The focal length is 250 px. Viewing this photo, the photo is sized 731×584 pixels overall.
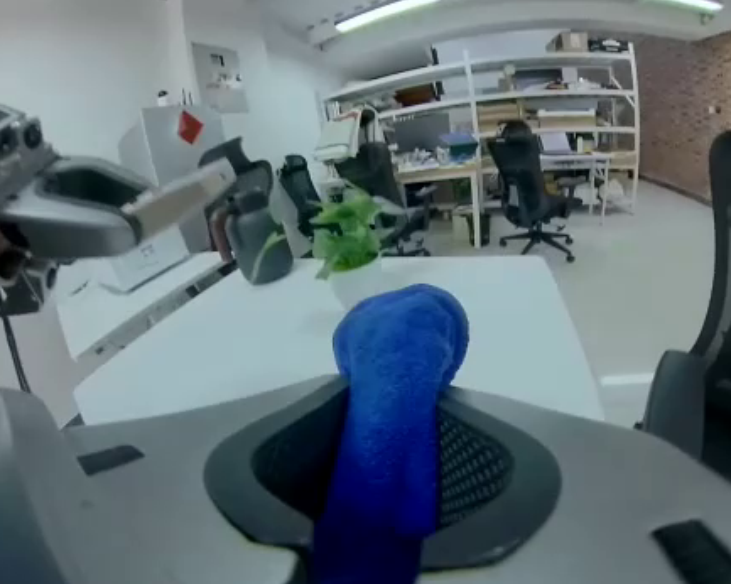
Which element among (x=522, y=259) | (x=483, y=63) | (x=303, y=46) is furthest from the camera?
(x=303, y=46)

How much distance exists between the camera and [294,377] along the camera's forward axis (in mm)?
334

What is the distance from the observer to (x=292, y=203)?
2.380 m

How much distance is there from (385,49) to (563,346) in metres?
4.058

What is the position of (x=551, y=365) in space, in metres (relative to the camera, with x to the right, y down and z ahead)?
(0.208, 0.090, 0.249)

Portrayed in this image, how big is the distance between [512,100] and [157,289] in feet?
10.792

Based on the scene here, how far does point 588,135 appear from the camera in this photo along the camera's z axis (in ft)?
6.162

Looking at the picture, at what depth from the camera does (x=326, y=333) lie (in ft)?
1.324

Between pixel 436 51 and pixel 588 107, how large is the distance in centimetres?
276.4

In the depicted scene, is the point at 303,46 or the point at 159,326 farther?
the point at 303,46

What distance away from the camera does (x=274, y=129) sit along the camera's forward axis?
2.088 metres

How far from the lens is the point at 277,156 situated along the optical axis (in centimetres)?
220.5

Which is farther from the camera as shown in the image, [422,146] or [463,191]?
[463,191]

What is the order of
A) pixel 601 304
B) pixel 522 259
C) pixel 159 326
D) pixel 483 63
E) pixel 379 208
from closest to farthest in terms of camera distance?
pixel 379 208 → pixel 522 259 → pixel 159 326 → pixel 601 304 → pixel 483 63

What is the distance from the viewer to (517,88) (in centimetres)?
199.8

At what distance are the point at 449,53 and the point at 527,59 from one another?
204.4 cm

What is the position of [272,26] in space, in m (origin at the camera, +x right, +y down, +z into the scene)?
(-1.101, -2.822, 1.833)

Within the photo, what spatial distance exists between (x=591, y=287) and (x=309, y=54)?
154.57 inches

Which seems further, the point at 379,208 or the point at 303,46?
the point at 303,46

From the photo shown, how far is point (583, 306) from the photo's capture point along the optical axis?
122.2cm

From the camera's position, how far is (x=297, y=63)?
7.541 feet

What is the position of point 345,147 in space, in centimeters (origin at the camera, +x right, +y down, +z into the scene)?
(-12.0, -76.8, 123.6)

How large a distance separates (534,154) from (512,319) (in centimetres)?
153.6
